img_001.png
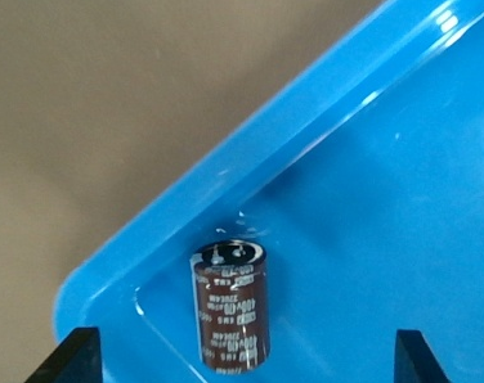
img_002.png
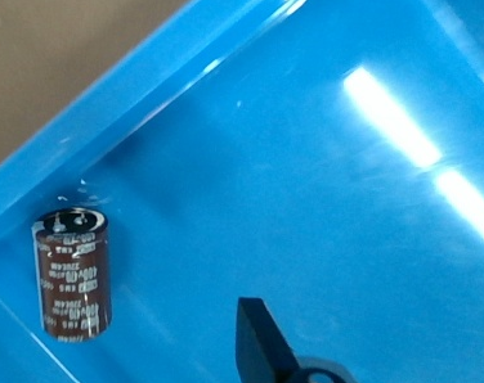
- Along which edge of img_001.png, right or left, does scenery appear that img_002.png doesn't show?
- Left.
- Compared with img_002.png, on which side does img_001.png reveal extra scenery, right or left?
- Left.
